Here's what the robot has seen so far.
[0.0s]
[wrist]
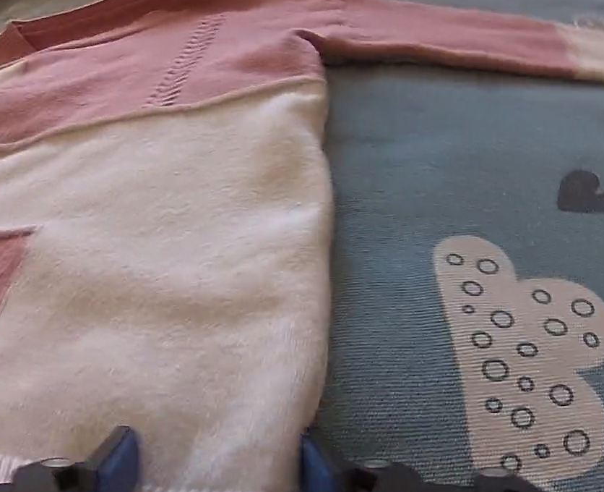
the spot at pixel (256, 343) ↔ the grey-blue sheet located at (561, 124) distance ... 23.2 cm.
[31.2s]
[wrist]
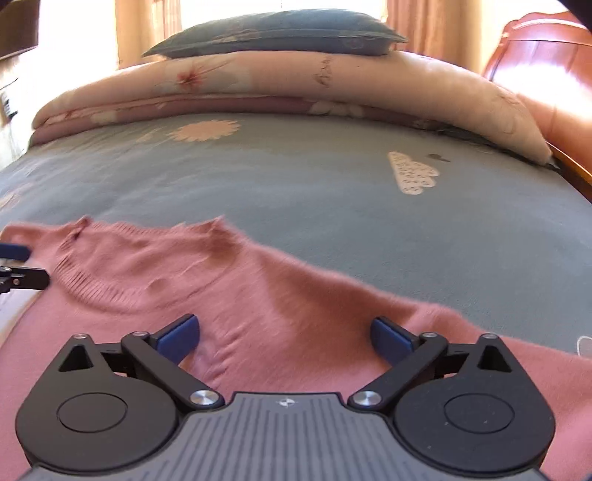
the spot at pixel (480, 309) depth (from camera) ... 15.5 cm.
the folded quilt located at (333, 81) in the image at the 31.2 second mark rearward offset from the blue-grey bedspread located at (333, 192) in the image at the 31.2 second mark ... 21.5 cm.
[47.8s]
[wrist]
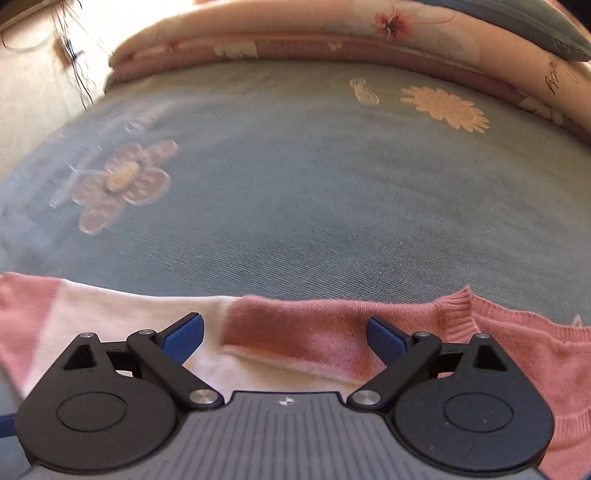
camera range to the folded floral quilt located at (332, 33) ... 42.2 cm.
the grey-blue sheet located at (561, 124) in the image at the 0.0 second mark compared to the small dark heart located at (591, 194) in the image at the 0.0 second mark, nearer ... The small dark heart.
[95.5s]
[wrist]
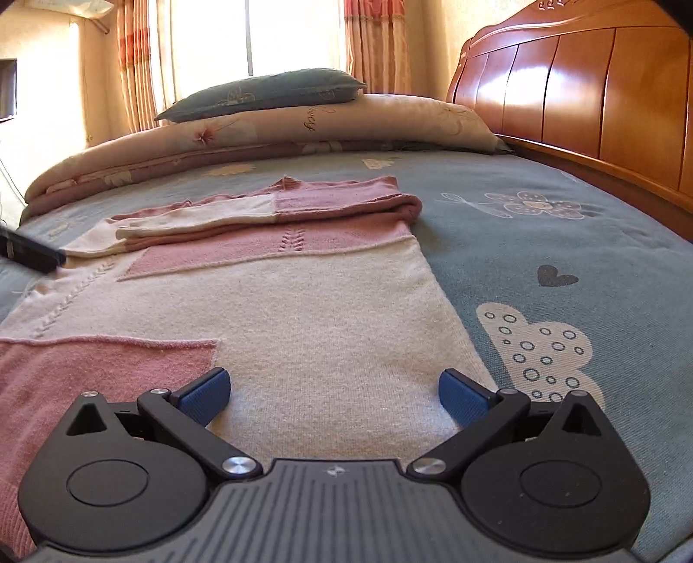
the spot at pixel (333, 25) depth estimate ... 179.2 cm.
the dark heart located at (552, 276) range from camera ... 21.6 cm.
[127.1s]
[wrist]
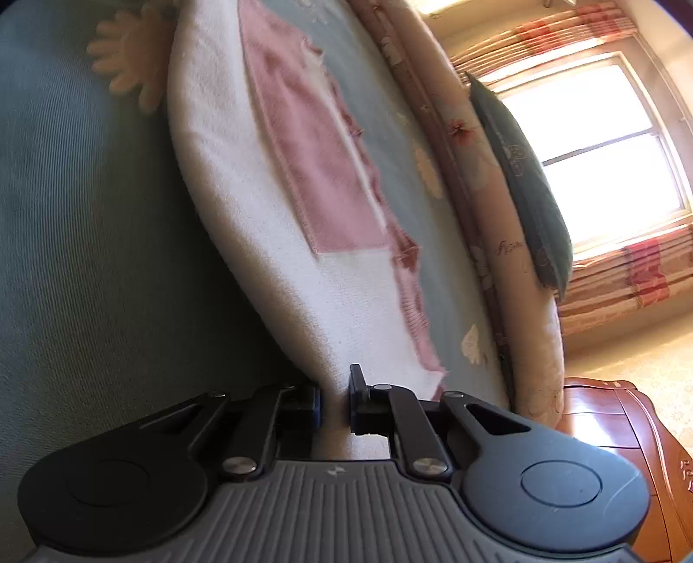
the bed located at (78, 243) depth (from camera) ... 10.6 cm.
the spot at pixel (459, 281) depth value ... 59.2 cm.
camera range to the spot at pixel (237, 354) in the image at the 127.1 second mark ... 16.3 cm.
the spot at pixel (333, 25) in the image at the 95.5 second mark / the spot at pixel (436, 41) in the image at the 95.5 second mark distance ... 77.7 cm.
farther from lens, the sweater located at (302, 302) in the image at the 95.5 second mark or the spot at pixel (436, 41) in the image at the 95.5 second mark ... The spot at pixel (436, 41) in the image at the 95.5 second mark.
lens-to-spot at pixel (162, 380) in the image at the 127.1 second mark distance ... 12.6 cm.
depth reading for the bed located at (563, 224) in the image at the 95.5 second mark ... 31.3 cm.
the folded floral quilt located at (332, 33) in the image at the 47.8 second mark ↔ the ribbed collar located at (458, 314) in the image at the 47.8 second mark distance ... 56.1 cm.
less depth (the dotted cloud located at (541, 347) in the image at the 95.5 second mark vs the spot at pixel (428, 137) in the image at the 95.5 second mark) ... The dotted cloud located at (541, 347) in the image at the 95.5 second mark.
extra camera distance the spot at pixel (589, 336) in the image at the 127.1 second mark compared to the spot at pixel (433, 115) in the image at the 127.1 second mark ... 99.3 cm.
